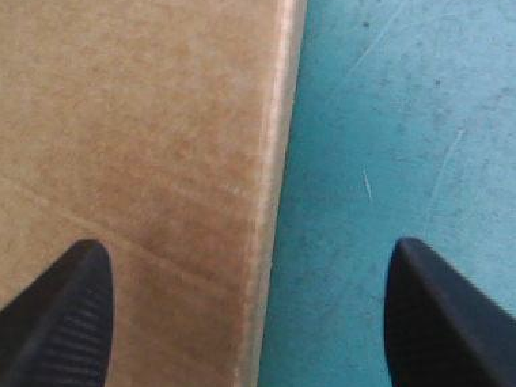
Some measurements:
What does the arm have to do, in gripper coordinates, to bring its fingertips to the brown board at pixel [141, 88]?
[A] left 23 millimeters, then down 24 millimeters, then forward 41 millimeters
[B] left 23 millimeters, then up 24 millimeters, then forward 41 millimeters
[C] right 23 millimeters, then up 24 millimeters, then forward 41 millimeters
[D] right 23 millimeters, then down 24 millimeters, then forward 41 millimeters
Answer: [B] left 23 millimeters, then up 24 millimeters, then forward 41 millimeters
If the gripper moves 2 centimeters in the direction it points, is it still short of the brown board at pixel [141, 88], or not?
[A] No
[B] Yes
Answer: [B] Yes
